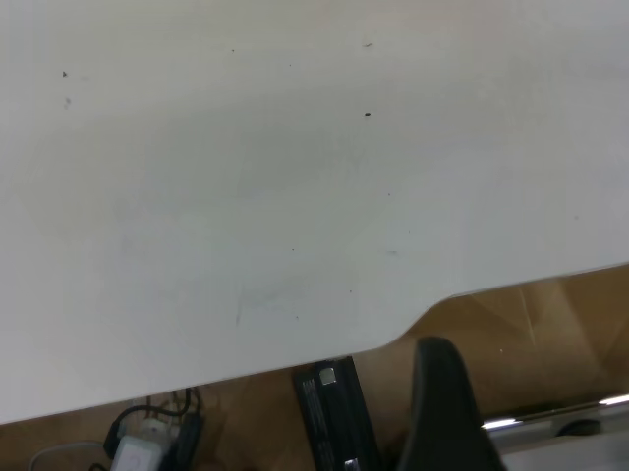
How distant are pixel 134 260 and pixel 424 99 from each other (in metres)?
0.23

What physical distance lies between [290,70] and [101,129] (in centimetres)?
13.8

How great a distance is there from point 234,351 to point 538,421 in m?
0.69

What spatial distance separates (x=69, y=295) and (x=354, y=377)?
0.93 meters

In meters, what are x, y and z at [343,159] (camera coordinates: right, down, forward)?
(0.016, -0.058, 0.420)

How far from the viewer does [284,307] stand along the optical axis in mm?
403

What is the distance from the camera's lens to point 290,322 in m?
0.40

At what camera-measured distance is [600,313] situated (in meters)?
1.26

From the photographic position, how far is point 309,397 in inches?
48.90

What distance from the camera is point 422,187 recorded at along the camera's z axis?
16.43 inches

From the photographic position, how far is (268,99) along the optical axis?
1.402 feet

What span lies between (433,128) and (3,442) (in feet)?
4.22

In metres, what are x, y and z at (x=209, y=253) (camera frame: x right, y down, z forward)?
(-0.076, 0.007, 0.409)

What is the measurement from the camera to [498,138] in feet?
1.39

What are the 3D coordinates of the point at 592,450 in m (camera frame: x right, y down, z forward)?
(0.317, 0.245, 0.712)

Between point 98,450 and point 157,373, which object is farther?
point 98,450

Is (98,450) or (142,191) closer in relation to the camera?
(142,191)

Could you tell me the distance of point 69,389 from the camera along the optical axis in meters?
0.39

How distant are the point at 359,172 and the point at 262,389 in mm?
978

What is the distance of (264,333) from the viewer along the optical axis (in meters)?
0.40

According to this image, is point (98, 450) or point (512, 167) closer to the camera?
point (512, 167)
